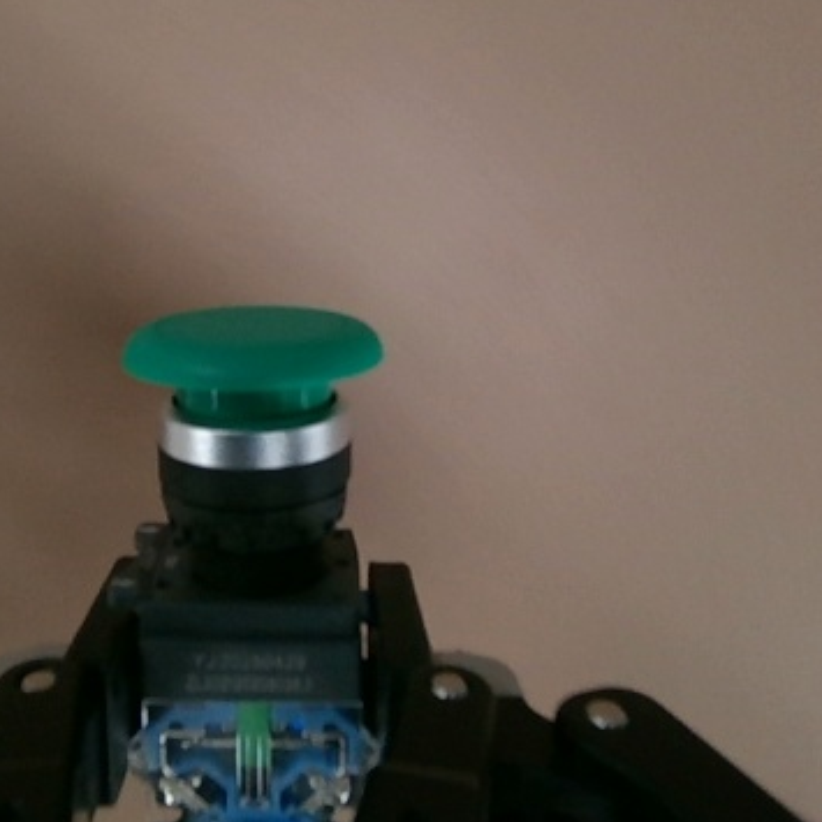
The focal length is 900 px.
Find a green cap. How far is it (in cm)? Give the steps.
Position in the image: (255, 350)
Edge pixels: (126, 368), (369, 368)
Apparent span = 369 − 126 = 243 px
Physical span ≈ 3.9 cm
Distance from the camera = focal length × physical span ÷ apparent span = 900 × 3.9 ÷ 243 = 14.4 cm
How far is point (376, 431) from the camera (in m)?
0.331
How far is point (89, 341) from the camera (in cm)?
32.3
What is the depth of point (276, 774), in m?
0.131
